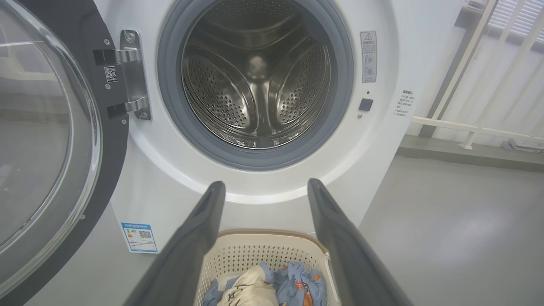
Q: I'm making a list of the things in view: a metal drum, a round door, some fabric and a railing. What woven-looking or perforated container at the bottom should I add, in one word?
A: Basket
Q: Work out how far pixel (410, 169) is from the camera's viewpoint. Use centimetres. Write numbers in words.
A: one hundred eleven centimetres
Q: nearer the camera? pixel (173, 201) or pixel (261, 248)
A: pixel (173, 201)
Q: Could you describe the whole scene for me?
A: A white front-loading machine stands with its round door swung open to the left, showing an empty metal drum. Below it, between two dark gripper fingers, is a beige basket with some cream and blue fabric inside. To the right are a plain grey floor and a pale railing.
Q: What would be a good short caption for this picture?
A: Laundry below an open washing machine
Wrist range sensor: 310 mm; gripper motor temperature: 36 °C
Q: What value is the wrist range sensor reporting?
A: 310 mm
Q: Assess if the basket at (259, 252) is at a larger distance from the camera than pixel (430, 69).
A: yes
